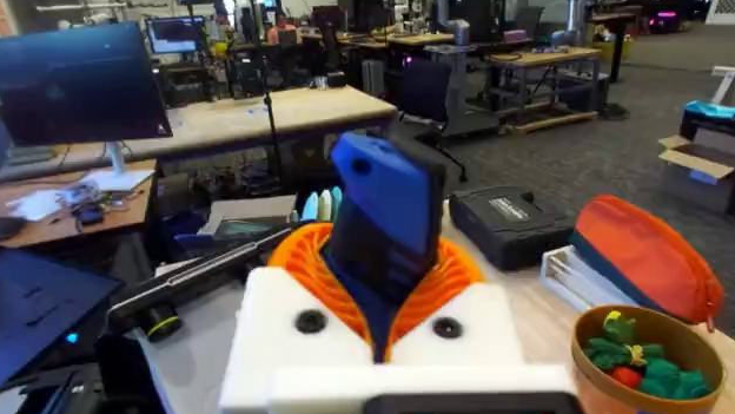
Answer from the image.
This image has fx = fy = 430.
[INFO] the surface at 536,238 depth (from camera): 75.1 cm
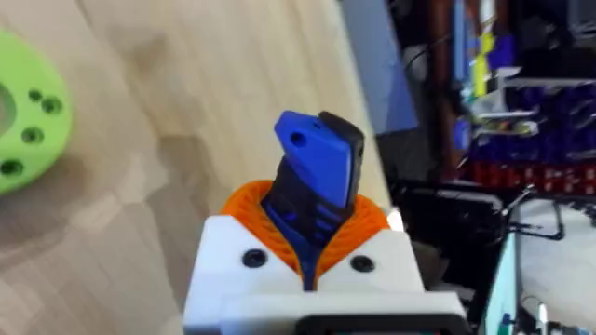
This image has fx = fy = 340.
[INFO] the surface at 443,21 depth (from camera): 113.8 cm
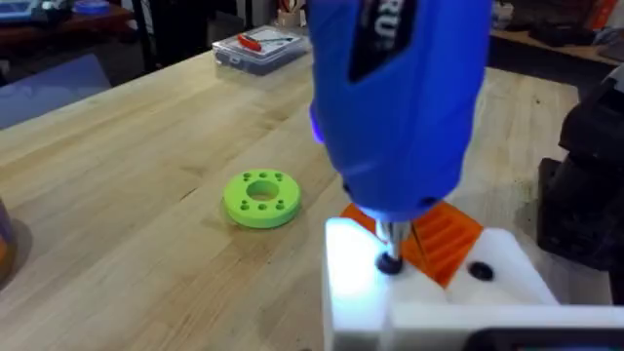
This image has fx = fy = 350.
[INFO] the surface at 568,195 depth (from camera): 40.7 cm
